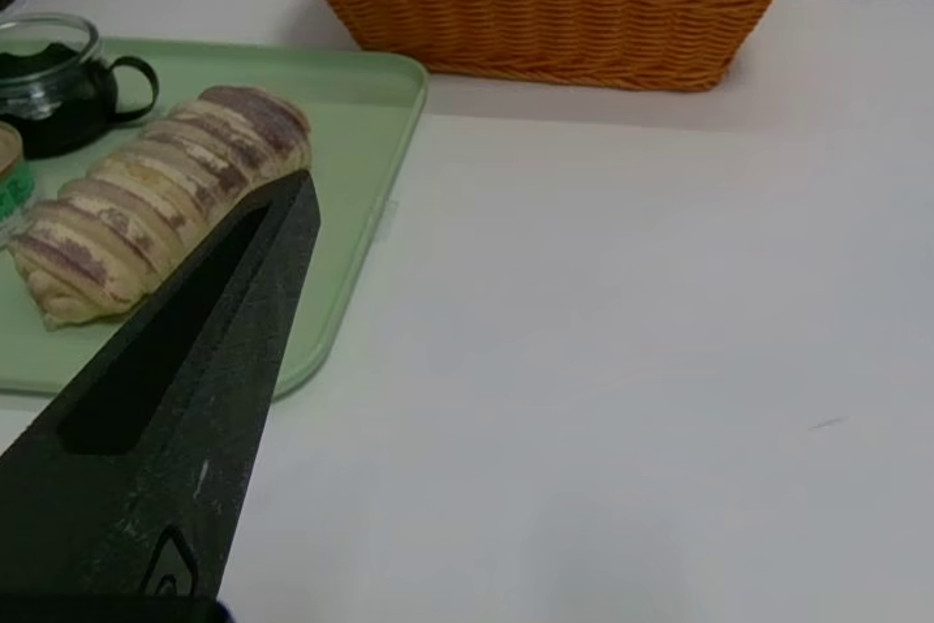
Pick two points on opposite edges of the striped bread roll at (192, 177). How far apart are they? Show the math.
Actual size ≈ 14.8 cm
Opposite edges: (30, 295), (293, 105)
Apparent size = √((293 - 30)² + (295 - 105)²) = 324 px
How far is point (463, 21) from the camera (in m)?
0.483
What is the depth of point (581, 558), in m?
0.280
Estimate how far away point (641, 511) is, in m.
0.294
